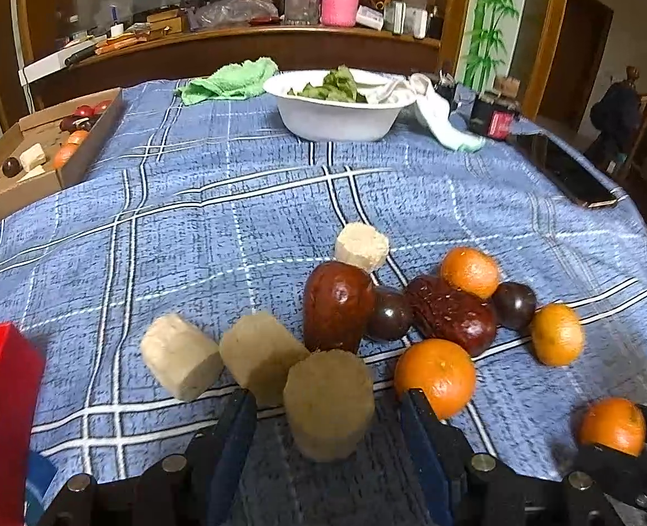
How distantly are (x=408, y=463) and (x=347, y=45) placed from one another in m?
0.77

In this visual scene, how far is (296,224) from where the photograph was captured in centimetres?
21.6

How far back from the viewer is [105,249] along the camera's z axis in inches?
7.68

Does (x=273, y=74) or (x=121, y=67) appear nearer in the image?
(x=273, y=74)

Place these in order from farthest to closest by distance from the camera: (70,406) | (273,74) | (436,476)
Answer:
(273,74), (70,406), (436,476)

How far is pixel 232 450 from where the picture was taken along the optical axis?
0.265 ft

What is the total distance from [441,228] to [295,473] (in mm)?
184

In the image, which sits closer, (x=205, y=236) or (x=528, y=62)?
(x=205, y=236)

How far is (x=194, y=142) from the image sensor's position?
317mm

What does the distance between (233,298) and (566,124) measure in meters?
5.10

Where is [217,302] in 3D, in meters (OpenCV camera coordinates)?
(-0.054, 0.019, 0.168)

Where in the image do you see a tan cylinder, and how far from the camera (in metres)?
[329, 411], 0.102 metres

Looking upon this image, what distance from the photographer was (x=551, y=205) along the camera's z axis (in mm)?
230

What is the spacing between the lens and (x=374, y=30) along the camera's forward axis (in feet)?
2.07

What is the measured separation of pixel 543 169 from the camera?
0.33 m

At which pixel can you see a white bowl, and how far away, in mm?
(336, 114), 273 mm

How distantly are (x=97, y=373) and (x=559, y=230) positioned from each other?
33.2 centimetres

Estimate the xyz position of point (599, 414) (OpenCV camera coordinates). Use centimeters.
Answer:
(12.8, 6.5, 10.7)

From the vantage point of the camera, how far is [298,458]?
115mm
